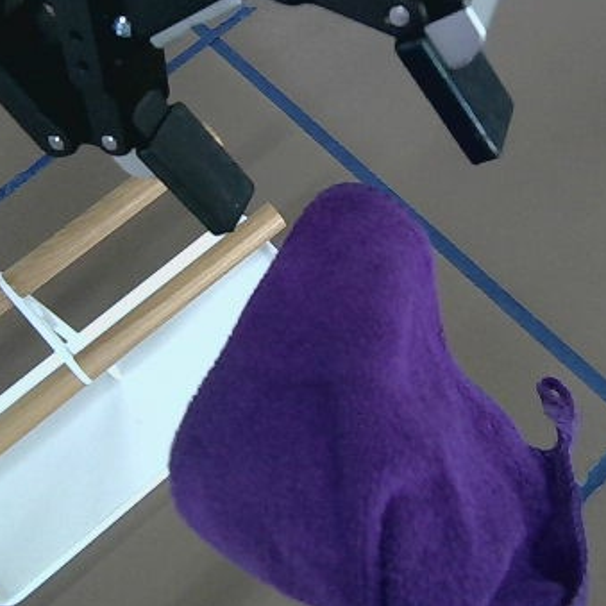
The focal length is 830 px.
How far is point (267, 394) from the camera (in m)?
0.170
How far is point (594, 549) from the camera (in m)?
0.411
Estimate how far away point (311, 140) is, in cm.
56.0
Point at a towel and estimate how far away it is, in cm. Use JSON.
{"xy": [345, 465], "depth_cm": 15.4}
